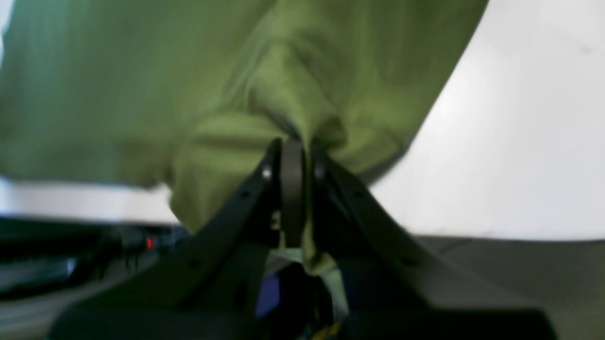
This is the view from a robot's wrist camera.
(1) What distance is there between the surface at (551, 114) and the surface at (414, 180)?
Solution: I'd say 69 millimeters.
(2) From the camera, how far is the surface at (496, 174)?
Solution: About 129 millimeters.
(3) what is distance of the surface at (501, 207) to the camera
Solution: Estimated at 128 millimeters.
